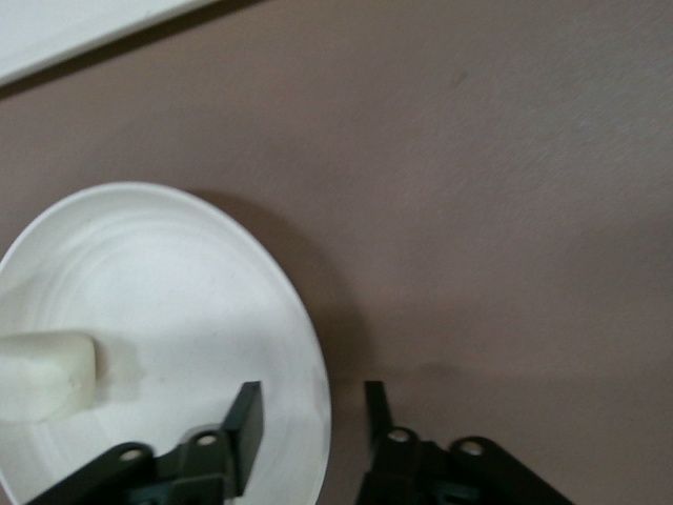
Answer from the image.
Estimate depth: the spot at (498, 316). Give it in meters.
0.170
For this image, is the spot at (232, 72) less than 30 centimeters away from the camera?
Yes.
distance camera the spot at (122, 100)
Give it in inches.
8.2
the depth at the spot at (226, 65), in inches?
7.8
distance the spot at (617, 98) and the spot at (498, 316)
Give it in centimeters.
9.7
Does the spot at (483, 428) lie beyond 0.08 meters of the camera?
Yes.
